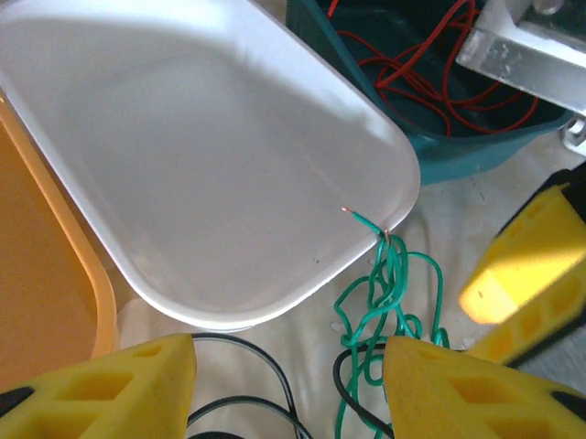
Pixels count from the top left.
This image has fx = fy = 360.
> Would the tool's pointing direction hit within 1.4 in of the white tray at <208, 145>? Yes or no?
No.
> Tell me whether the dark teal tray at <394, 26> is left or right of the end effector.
Easy: right.
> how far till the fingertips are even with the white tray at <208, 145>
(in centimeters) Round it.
18 cm ahead.
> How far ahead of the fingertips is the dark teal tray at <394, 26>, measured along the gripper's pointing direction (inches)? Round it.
Around 14 in forward.
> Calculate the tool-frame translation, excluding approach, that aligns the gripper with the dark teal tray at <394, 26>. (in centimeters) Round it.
The gripper should go 11 cm right and 9 cm up.
